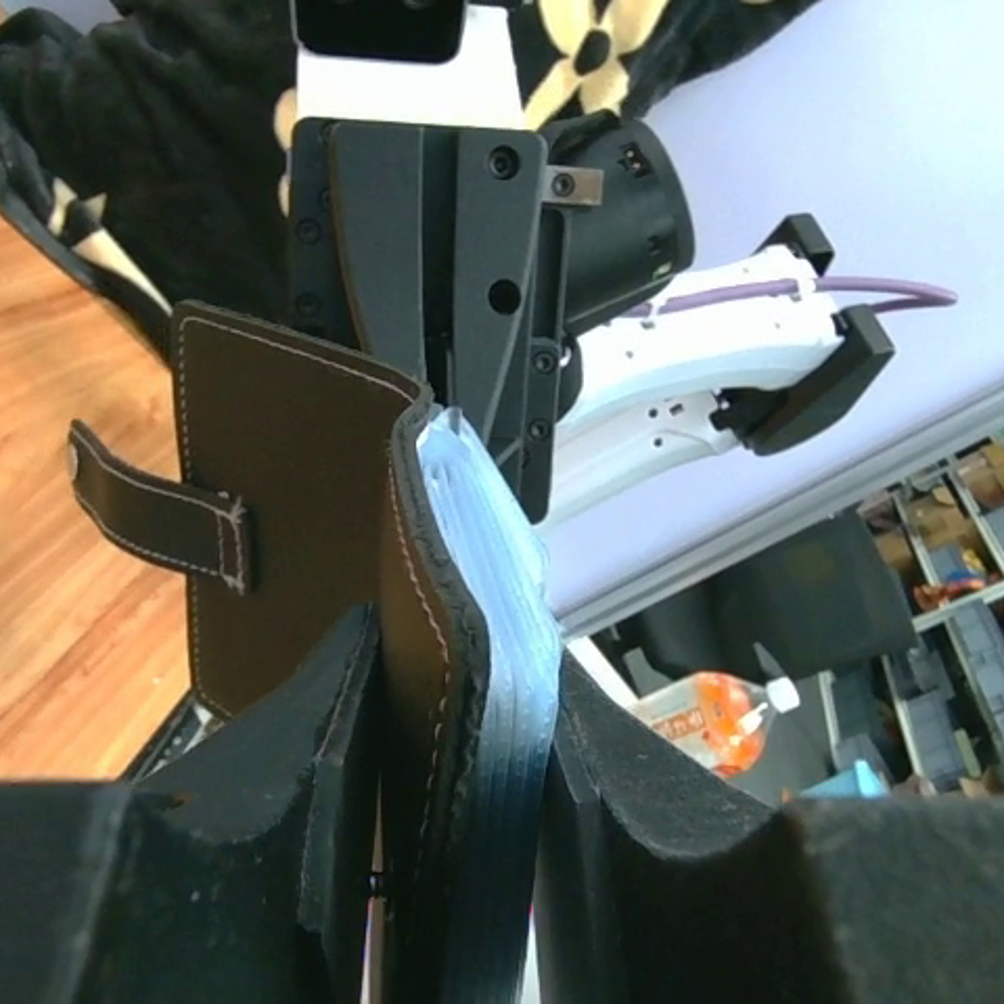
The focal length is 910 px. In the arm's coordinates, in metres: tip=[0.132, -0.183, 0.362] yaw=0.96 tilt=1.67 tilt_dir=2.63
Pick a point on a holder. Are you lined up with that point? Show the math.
Holder: pixel (295, 482)
Where the gripper would land if lowered vertically: left of the picture
Gap right in the picture ≈ -0.018 m, ignoring height (the point only appears right of the landing spot because of the viewpoint)
Gap up in the picture ≈ 0.045 m
Picture right, in the arm's axes = (cos(yaw), sin(yaw)) = (cos(0.96), sin(0.96)) = (0.574, 0.819)
Picture up, in the arm's axes = (-sin(yaw), cos(yaw)) = (-0.819, 0.574)
Move = gap right · picture right + gap up · picture up = -0.018 · (0.574, 0.819) + 0.045 · (-0.819, 0.574) = (-0.047, 0.011) m
Target = tip + move = (0.132, -0.183) + (-0.047, 0.011) = (0.085, -0.172) m
Length of the move = √((-0.047)² + 0.011²) = 0.048 m
Lined up (within 0.02 m)? 0.048 ≥ 0.02, so no
